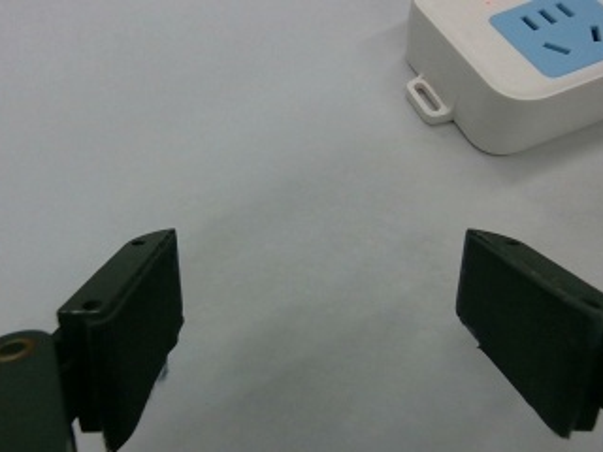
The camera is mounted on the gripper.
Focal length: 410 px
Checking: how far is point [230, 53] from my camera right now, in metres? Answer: roughly 0.194 m
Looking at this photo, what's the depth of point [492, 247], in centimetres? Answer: roughly 8.6 cm
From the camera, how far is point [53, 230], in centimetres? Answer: roughly 15.6 cm
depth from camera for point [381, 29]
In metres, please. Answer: roughly 0.191 m
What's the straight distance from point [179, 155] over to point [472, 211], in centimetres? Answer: roughly 11.4 cm
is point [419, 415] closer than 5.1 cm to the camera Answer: no
